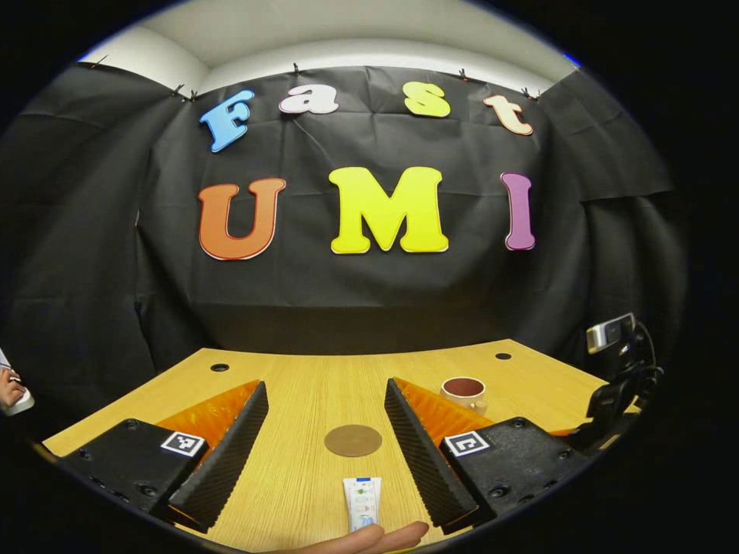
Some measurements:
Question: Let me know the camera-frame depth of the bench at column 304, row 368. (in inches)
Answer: About 22.1 in

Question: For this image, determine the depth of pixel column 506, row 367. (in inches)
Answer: About 21.6 in

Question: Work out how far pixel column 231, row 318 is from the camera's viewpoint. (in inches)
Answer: About 24.1 in

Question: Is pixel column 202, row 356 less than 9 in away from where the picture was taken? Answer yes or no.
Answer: No

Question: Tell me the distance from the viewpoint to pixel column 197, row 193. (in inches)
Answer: About 23.3 in

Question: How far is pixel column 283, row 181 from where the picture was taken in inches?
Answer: About 25.5 in

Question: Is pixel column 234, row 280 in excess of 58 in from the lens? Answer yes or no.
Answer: No

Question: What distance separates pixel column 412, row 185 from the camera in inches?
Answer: About 26.7 in

